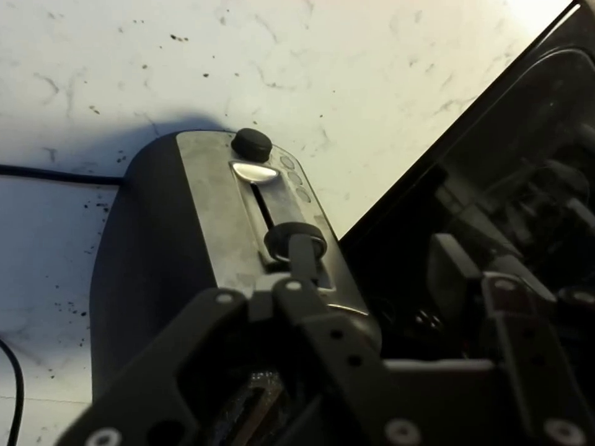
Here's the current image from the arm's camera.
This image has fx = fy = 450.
[INFO] range delta point (219, 79) minus point (205, 318): 8.7 in.
[INFO] closest between point (251, 74) and point (532, 132): Point (251, 74).
[INFO] lens-to-point (88, 195) distance: 14.1 in.
[INFO] sensor-to-point (323, 147) distance: 15.8 in.
[INFO] depth at point (93, 135): 12.9 in.
